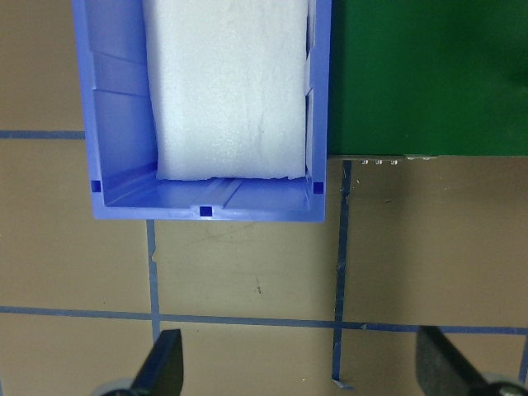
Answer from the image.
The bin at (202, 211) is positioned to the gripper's left.
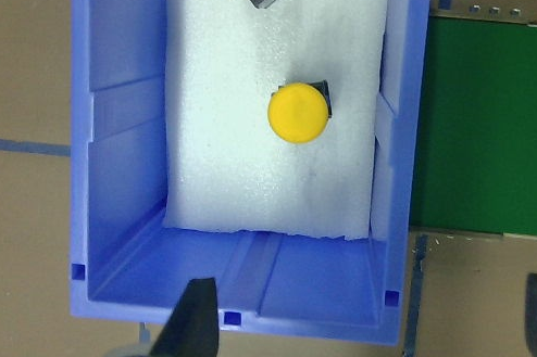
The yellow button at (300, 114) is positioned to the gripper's left.
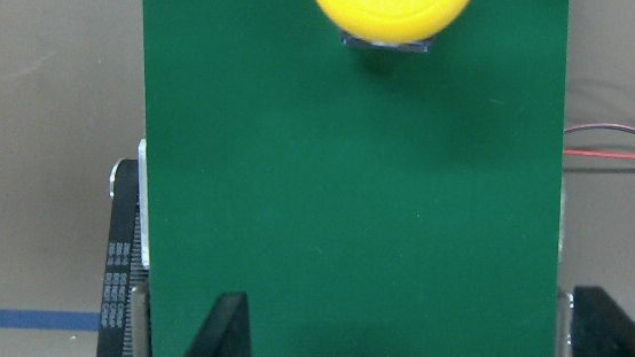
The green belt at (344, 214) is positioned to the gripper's left.
